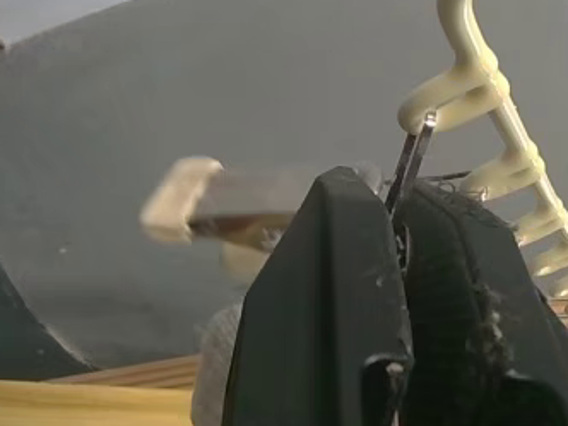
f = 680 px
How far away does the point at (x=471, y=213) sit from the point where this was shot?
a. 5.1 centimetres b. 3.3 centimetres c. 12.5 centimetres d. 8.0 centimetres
d.
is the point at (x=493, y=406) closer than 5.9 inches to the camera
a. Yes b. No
a.
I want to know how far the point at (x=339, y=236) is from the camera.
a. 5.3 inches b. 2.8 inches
b.
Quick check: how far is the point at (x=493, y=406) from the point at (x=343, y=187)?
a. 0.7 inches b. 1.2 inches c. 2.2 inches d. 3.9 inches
b.
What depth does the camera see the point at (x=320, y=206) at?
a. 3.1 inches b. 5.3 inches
a.
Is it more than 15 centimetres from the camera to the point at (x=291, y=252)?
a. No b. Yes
a.
